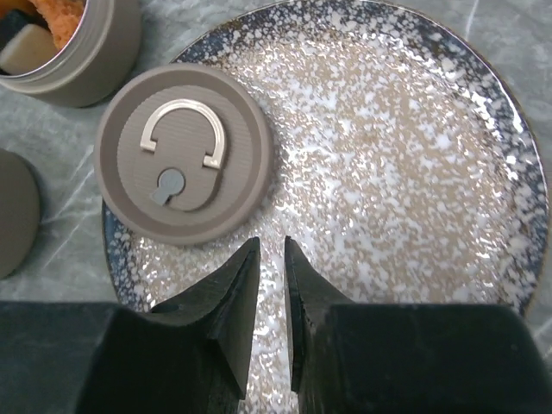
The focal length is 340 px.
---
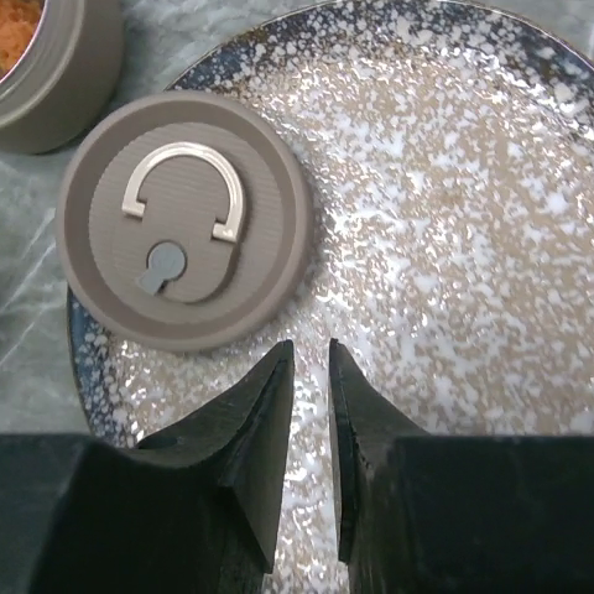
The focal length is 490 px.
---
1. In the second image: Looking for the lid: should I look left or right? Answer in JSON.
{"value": "left"}
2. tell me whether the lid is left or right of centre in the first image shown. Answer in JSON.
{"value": "left"}
